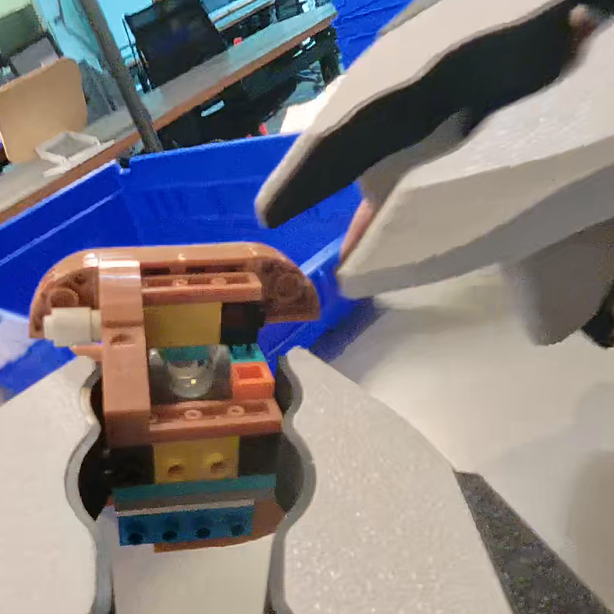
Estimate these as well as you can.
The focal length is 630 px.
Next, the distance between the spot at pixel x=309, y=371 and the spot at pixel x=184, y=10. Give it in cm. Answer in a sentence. In the real scene, the spot at pixel x=309, y=371 and the spot at pixel x=184, y=10 are separated by 360 cm, point to point.
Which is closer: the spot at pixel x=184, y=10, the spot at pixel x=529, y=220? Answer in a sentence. In this photo, of the spot at pixel x=184, y=10 and the spot at pixel x=529, y=220, the one closer to the camera is the spot at pixel x=529, y=220.
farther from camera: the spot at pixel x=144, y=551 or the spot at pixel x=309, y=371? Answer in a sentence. Of the spot at pixel x=144, y=551 and the spot at pixel x=309, y=371, the one sitting further away is the spot at pixel x=144, y=551.
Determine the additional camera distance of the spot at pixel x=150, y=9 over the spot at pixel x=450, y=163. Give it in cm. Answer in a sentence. The spot at pixel x=150, y=9 is more remote from the camera than the spot at pixel x=450, y=163 by 312 cm.
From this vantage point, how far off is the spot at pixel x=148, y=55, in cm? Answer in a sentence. The estimated depth of the spot at pixel x=148, y=55 from the camera is 317 cm.
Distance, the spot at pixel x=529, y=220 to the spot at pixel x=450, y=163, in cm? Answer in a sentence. The real-world distance between the spot at pixel x=529, y=220 and the spot at pixel x=450, y=163 is approximately 2 cm.
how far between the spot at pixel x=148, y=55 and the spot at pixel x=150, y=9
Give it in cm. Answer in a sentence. The segment joining the spot at pixel x=148, y=55 and the spot at pixel x=150, y=9 has a length of 24 cm.
